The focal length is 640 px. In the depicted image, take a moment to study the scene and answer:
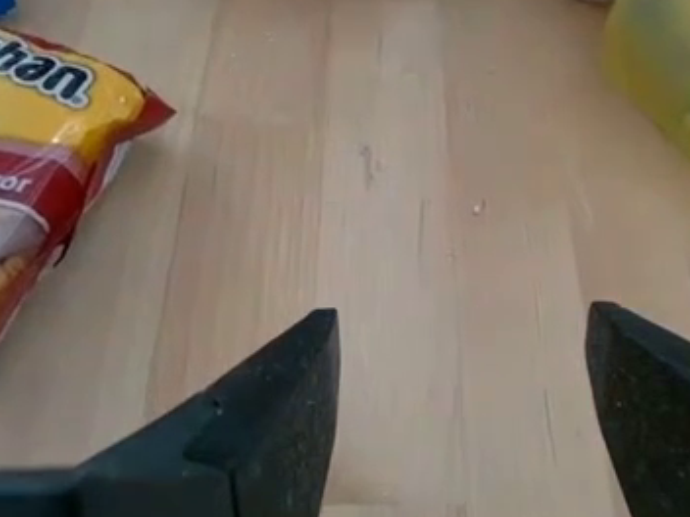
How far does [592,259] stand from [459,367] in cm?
7.0

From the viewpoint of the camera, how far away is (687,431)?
0.233ft

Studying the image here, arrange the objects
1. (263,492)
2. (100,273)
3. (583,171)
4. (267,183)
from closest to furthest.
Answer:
(263,492) → (100,273) → (267,183) → (583,171)

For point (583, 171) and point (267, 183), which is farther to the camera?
point (583, 171)

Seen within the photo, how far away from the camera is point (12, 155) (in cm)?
17.9

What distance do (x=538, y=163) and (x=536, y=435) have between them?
0.11m

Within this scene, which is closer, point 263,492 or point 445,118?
point 263,492

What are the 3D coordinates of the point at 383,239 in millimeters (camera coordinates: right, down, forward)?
(14, -7, 225)

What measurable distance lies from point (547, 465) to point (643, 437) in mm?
124

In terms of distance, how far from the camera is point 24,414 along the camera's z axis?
18.6 centimetres

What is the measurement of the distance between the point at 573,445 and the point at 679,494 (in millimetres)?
134

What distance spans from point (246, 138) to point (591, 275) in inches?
5.41

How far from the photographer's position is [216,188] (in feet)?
0.74

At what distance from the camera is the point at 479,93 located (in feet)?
0.86

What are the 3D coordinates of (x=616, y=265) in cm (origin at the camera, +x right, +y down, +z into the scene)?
(10.3, 0.3, 23.2)

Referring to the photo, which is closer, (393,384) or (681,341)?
(681,341)

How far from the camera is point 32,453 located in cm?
18.2

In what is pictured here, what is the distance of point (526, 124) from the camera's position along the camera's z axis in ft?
0.84

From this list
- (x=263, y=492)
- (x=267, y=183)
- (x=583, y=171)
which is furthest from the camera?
(x=583, y=171)

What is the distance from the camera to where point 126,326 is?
200 mm

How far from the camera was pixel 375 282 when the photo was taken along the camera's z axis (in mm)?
217

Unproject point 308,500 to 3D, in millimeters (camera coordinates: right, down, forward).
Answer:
(-5, 32, 87)
